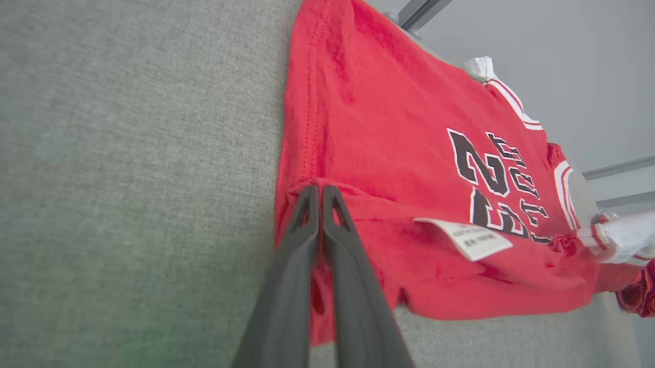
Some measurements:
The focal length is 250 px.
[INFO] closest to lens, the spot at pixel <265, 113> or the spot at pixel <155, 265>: spot at pixel <155, 265>
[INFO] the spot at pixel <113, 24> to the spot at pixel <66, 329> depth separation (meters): 0.04
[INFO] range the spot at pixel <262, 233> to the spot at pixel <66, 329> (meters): 0.07
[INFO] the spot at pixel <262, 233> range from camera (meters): 0.11
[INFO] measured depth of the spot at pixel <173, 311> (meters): 0.08
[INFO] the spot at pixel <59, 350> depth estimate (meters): 0.07
